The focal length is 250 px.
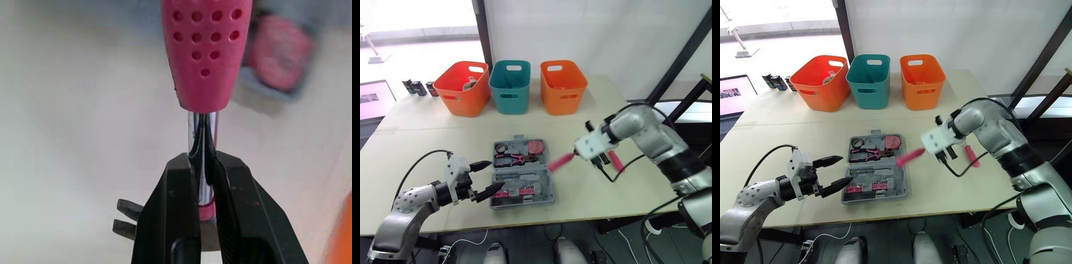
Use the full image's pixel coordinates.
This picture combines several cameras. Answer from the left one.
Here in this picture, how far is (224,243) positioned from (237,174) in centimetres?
2.0

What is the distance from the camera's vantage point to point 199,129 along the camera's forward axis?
9.1 centimetres

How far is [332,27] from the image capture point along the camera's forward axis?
23.8 cm

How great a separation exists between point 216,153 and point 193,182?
0.90 inches

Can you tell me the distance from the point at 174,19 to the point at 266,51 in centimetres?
16.9

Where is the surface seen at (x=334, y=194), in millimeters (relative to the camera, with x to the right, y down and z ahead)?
(200, 78, 308)

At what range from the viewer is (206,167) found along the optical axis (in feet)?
0.306

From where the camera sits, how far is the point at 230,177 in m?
0.073

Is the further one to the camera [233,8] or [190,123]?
[190,123]

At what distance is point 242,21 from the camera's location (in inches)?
2.71

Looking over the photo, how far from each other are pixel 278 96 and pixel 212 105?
0.559ft

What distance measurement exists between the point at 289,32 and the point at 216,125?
6.94 inches

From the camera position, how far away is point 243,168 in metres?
0.077

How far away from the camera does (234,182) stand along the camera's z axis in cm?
7.1

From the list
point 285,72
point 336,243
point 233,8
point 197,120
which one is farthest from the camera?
point 336,243

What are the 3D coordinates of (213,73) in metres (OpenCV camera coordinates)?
(0.011, -0.017, 0.076)

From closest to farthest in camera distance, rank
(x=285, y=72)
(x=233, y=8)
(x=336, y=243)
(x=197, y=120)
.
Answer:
(x=233, y=8) < (x=197, y=120) < (x=285, y=72) < (x=336, y=243)

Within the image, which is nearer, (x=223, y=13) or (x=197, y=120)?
(x=223, y=13)

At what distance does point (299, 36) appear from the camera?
22.7 centimetres

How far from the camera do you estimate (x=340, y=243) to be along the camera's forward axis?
1.004 feet

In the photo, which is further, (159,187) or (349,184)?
(349,184)

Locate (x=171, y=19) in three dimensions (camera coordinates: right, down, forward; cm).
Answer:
(-0.1, -3.0, 6.8)
